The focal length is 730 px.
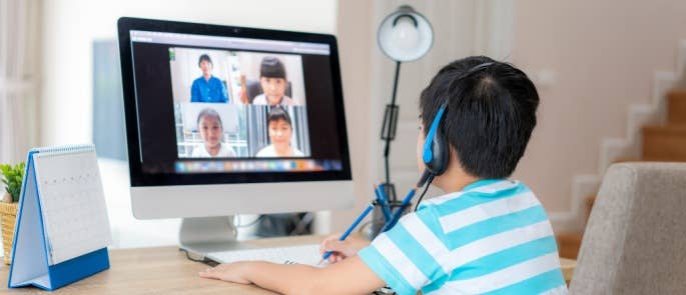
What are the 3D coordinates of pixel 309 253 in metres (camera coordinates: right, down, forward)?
(-0.07, 0.22, 1.49)

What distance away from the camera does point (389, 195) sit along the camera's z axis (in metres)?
1.89

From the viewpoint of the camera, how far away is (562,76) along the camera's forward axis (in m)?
3.56

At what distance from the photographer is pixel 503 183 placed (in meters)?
1.14

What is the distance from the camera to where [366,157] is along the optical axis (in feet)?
8.95

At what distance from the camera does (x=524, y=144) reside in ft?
3.76

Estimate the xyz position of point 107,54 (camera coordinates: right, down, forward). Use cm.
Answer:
(-115, -45, 356)

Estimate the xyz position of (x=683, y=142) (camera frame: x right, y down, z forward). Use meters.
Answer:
(1.68, -0.02, 3.61)

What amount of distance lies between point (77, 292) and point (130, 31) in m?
0.52

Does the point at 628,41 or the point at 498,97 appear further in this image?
the point at 628,41

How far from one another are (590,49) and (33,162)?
10.1ft

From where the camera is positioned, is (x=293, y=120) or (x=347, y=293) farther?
(x=293, y=120)

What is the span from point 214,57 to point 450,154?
1.91ft

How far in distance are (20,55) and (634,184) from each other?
3812mm

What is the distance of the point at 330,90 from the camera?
164 cm

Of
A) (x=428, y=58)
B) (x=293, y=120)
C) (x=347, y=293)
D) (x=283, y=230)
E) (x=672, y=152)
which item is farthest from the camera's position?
(x=672, y=152)

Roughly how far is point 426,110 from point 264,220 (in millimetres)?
1232

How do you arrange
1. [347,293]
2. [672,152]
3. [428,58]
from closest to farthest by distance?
[347,293] → [428,58] → [672,152]

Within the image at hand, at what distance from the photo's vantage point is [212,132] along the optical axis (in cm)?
147

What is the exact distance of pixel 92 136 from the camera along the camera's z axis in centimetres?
370

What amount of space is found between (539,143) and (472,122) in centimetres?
251

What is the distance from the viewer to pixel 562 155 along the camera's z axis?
3.59 meters

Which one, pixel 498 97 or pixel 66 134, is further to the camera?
pixel 66 134
